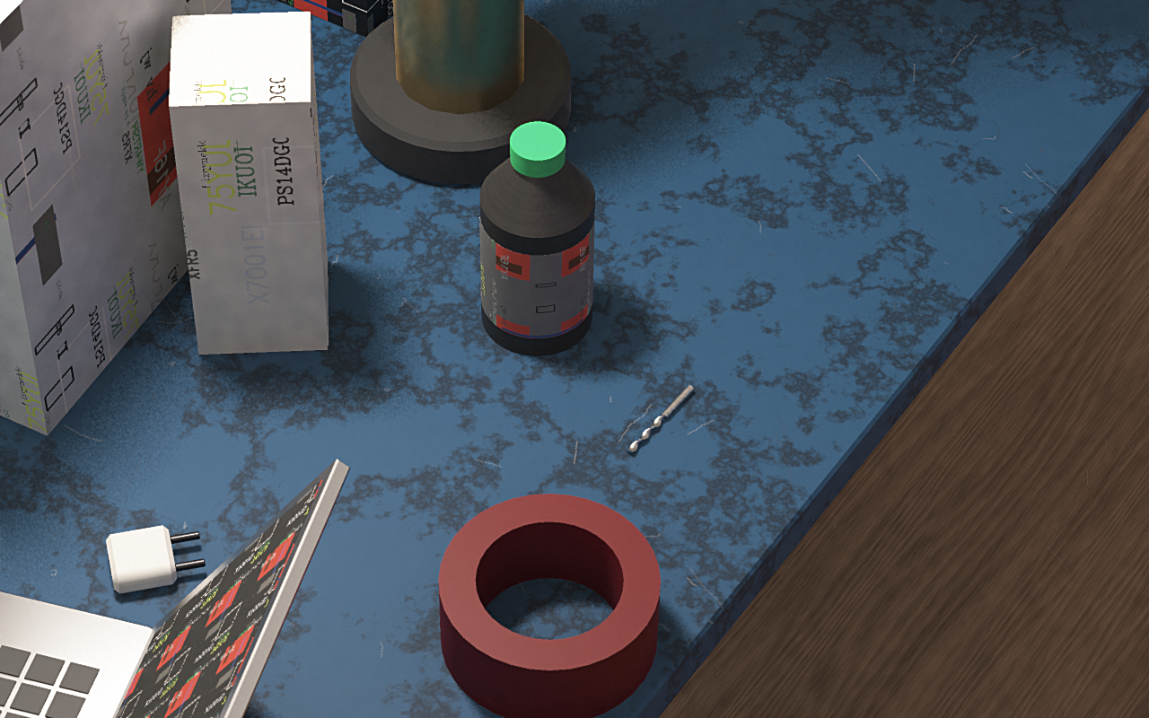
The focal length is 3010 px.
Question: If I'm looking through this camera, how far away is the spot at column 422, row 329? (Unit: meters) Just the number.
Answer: 1.72

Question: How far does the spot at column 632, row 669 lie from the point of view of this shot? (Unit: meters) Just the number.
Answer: 1.54

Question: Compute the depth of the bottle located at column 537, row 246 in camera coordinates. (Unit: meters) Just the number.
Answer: 1.64

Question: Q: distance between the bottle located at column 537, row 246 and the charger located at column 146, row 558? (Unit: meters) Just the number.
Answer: 0.27

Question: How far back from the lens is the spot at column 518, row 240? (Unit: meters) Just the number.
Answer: 1.64

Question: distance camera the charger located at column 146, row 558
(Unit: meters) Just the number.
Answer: 1.59

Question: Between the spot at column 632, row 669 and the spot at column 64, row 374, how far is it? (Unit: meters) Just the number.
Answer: 0.36

